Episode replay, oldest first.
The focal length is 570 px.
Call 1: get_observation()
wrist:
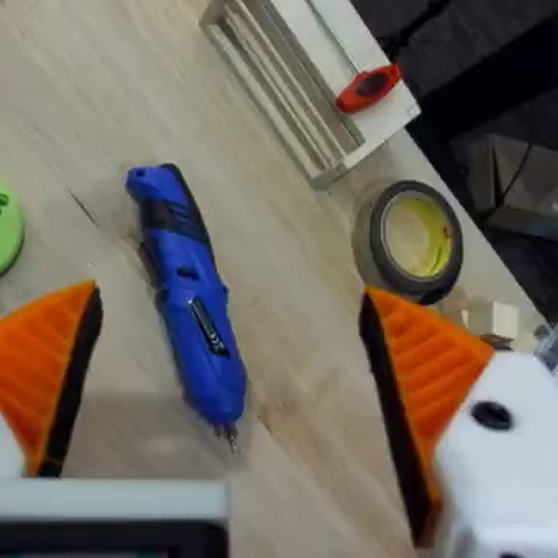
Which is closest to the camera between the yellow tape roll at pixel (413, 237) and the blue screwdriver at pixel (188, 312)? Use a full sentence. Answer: Between the blue screwdriver at pixel (188, 312) and the yellow tape roll at pixel (413, 237), the nearer to the camera turns out to be the blue screwdriver.
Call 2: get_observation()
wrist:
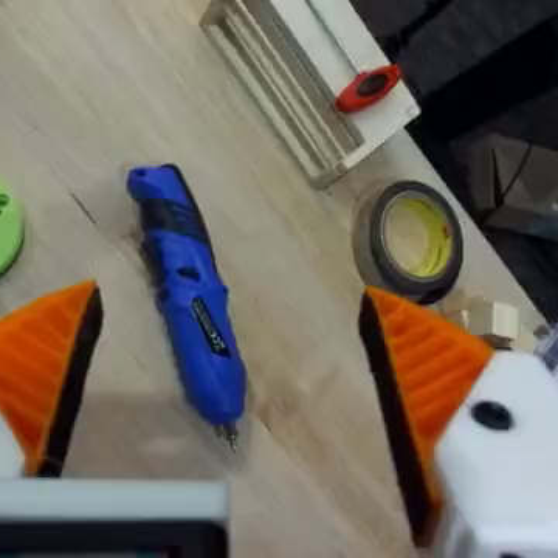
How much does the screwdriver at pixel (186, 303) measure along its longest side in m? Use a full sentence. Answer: At its longest, the screwdriver at pixel (186, 303) measures roughly 0.226 m.
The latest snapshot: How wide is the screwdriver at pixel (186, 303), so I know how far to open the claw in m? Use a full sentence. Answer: The screwdriver at pixel (186, 303) measures 0.053 m across.
